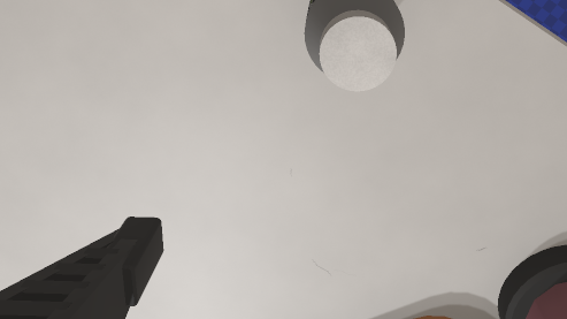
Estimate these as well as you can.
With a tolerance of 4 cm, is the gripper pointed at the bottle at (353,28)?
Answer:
Yes.
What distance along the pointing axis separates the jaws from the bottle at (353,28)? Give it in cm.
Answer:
Still 11.3 cm.
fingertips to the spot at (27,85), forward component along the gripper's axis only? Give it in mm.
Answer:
Approximately 225 mm.
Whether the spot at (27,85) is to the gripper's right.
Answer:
No.
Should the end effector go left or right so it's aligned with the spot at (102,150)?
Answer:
Left!
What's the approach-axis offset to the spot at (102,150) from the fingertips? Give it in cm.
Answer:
Close to 22.6 cm.
